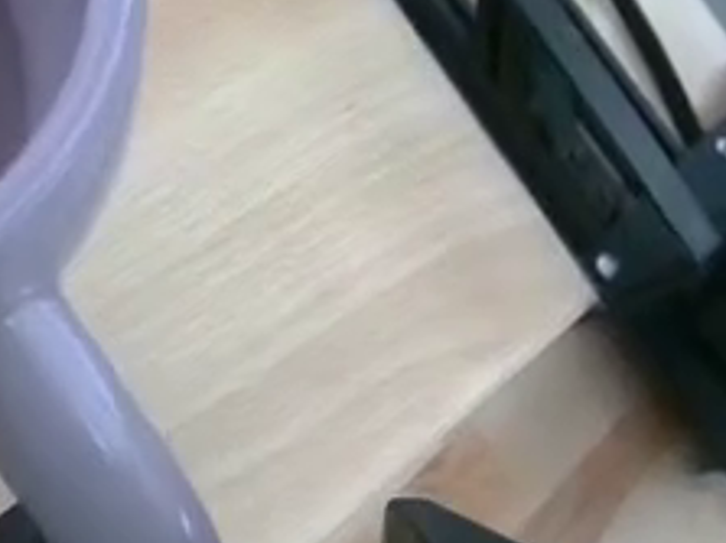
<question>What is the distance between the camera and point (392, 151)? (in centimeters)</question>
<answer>around 25.5 cm</answer>
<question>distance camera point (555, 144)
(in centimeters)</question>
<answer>around 49.0 cm</answer>
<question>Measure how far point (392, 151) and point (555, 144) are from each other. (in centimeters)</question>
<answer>around 24.8 cm</answer>
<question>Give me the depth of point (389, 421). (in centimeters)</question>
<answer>around 22.9 cm</answer>
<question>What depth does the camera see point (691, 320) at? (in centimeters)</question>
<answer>around 48.6 cm</answer>
